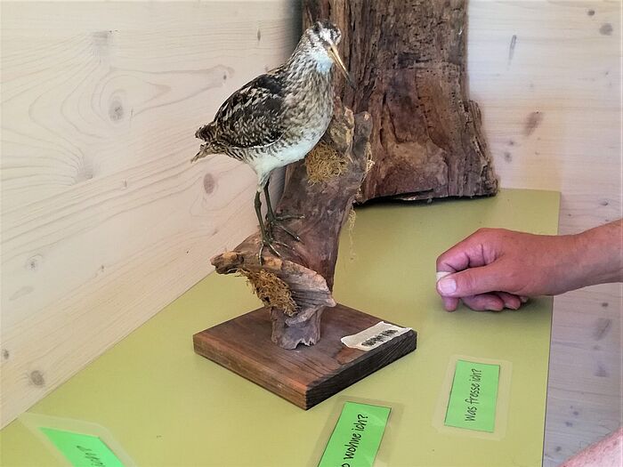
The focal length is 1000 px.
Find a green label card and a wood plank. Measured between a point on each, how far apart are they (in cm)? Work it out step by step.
Green label card: pixel (473, 396), depth: about 88.1 cm
Wood plank: pixel (302, 361), depth: about 90.1 cm
Gap across the image: about 15.4 cm
Depth gap = 90.1 - 88.1 = 2.0 cm
Straight-line distance = sqrt(gap across the image^2 + depth gap^2) = sqrt(15.4^2 + 2.0^2) = 15.5 cm
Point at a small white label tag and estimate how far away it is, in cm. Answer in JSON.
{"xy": [374, 336], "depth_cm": 93.7}
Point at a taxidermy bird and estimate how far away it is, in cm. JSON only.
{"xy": [278, 117], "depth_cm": 85.8}
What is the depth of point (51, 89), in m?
0.861
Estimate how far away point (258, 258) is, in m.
0.872
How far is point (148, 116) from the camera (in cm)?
99.3
